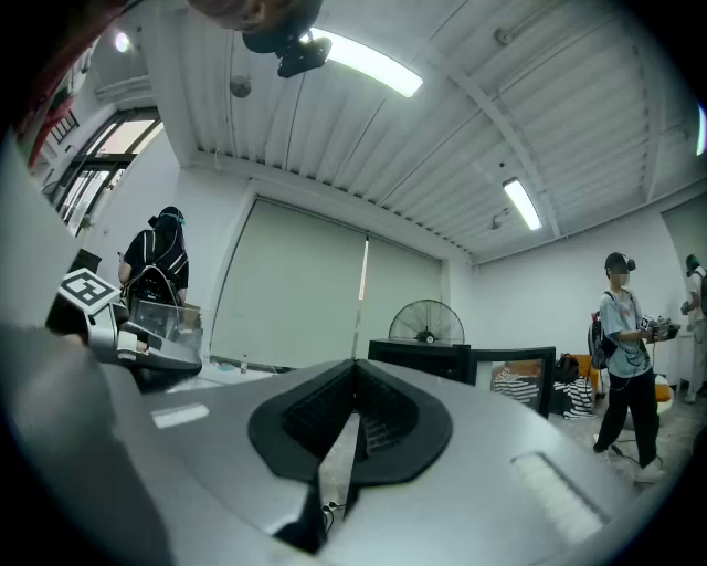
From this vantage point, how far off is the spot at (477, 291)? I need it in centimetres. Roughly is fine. That's 313cm.
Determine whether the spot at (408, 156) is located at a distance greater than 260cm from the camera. No.
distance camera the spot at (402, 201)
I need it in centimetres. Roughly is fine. That's 224cm.
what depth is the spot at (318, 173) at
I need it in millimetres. 1920mm.
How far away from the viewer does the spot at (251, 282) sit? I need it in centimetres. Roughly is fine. The camera is 177cm from the spot at (251, 282).
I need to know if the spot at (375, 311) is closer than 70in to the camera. No.
